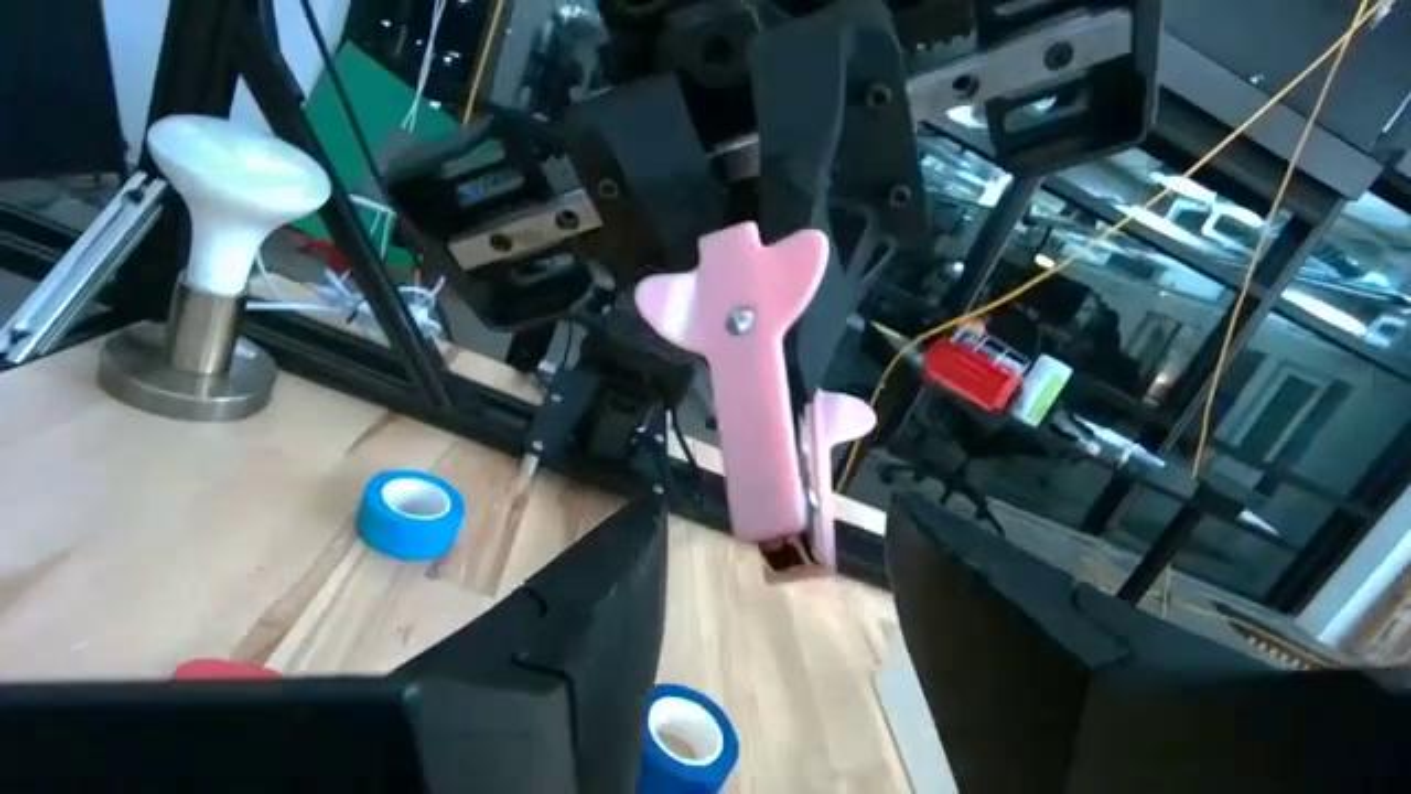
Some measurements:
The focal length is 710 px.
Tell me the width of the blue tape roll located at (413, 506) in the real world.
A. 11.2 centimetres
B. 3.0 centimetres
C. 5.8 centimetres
C
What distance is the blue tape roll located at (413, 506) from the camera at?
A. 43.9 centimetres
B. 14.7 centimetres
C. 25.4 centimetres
A
